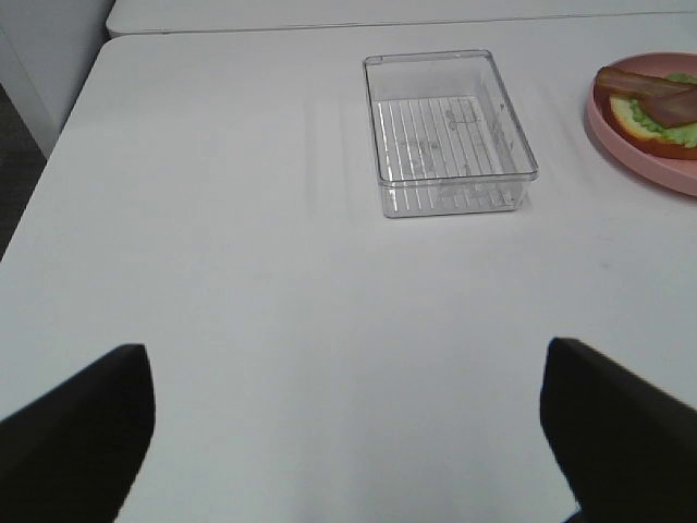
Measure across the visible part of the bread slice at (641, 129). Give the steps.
Actual size ~ 8.3 cm
Opposite edges: (608, 106), (682, 158)
Size in pixels = sqrt((682 - 608)**2 + (158 - 106)**2) = 90 px
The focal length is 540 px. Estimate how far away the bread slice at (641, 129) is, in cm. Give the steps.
Distance = focal length * actual size / size in pixels = 540 * 8.3 / 90 = 49.8 cm
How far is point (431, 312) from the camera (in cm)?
41.5
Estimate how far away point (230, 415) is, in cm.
36.4
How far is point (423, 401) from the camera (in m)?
0.368
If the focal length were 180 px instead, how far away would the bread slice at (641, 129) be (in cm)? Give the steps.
Distance = focal length * actual size / size in pixels = 180 * 8.3 / 90 = 16.6 cm
